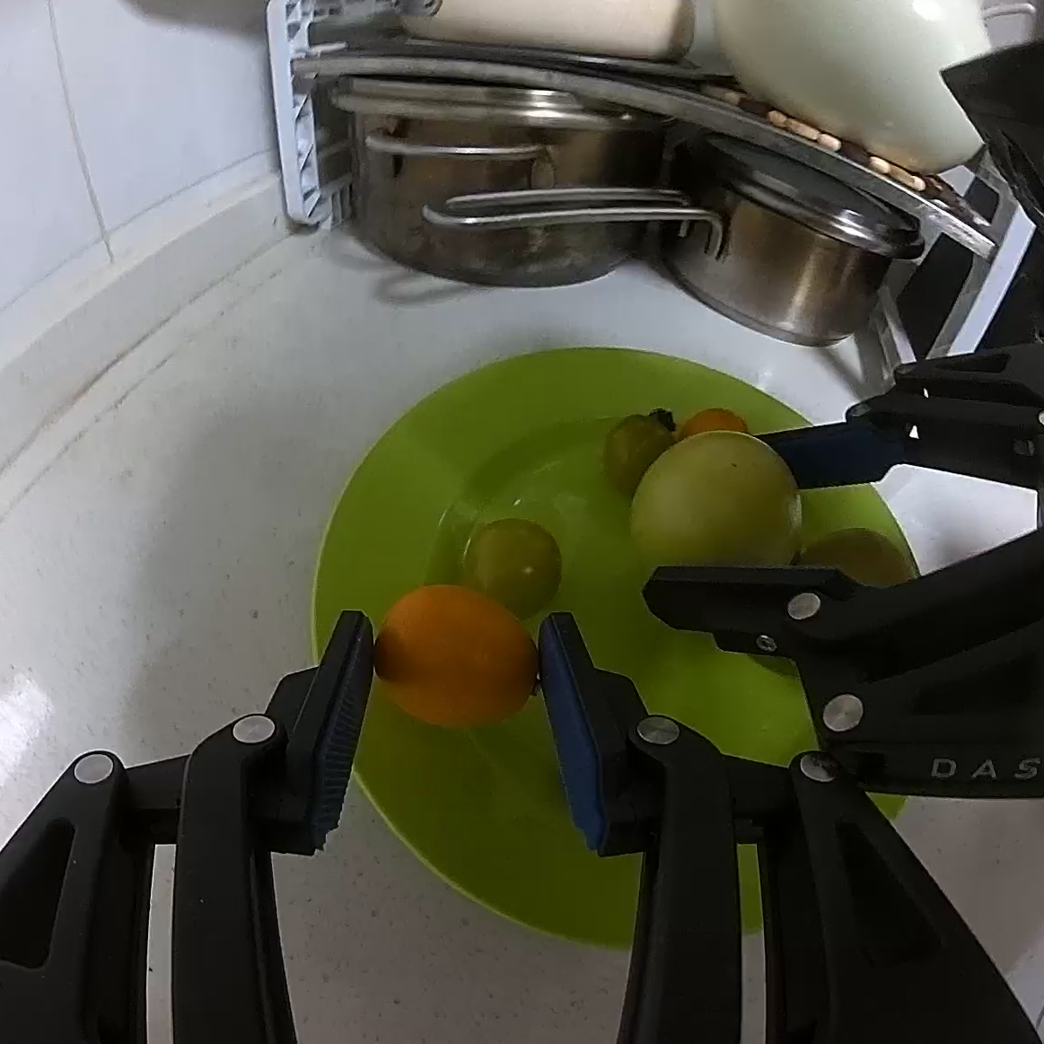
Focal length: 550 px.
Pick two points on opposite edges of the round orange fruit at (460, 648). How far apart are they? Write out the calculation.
Real size ≈ 3.1 cm
Edges: (432, 723), (481, 593)
Apparent size = √((481 − 432)² + (723 − 593)²) = 139 px
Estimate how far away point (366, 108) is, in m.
0.220
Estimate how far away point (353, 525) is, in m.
0.170
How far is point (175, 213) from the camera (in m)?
0.259
